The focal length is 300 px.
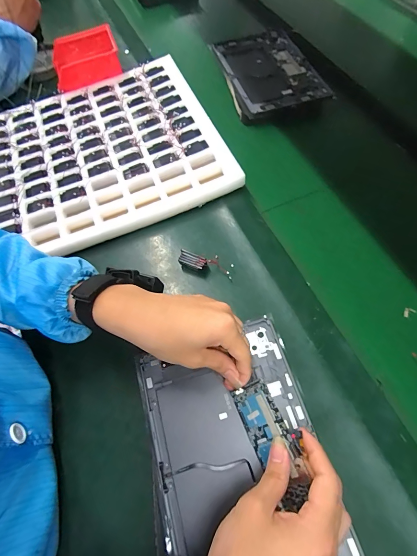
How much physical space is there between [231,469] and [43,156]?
0.55m

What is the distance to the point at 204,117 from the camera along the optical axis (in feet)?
1.67

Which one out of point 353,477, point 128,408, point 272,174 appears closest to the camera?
point 353,477

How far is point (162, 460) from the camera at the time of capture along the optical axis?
1.013 ft

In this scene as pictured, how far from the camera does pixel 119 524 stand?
1.010ft

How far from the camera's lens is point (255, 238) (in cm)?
42.9

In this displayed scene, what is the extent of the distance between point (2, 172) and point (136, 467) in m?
0.50

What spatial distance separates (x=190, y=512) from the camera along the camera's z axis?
0.29m

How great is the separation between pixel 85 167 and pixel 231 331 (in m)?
0.39

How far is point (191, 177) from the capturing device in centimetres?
46.2

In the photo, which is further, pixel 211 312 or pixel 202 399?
pixel 202 399

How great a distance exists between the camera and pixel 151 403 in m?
0.33

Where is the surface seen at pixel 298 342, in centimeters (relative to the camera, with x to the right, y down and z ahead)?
(10.8, 7.8, 36.4)

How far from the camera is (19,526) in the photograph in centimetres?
26.3

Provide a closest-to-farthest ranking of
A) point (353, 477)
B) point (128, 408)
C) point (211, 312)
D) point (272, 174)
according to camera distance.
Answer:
point (211, 312) → point (353, 477) → point (128, 408) → point (272, 174)

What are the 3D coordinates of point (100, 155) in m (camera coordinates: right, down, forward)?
(-0.182, -0.207, 0.509)

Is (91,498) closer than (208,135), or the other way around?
(91,498)

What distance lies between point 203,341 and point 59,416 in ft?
0.71

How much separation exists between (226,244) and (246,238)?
3.0 cm

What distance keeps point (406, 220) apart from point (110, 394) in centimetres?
55.5

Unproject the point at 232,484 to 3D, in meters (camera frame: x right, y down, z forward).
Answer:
(0.023, 0.203, 0.296)

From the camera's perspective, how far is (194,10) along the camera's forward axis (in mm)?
762

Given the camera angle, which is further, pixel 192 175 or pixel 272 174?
pixel 272 174
